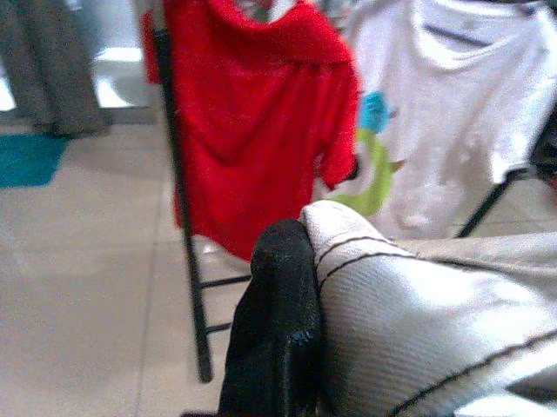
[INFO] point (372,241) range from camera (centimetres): 7.0
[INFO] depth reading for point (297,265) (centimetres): 6.9
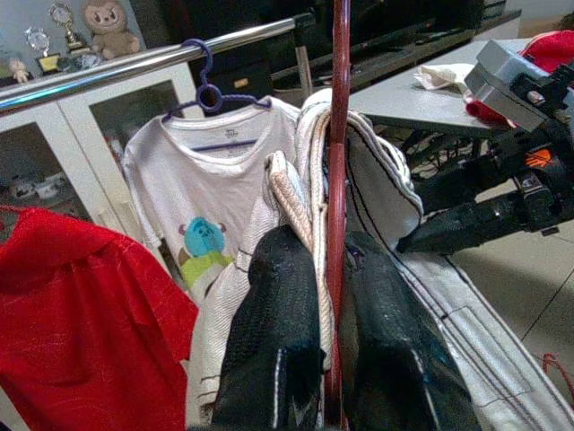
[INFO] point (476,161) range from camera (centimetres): 22.6
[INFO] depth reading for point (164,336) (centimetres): 49.3
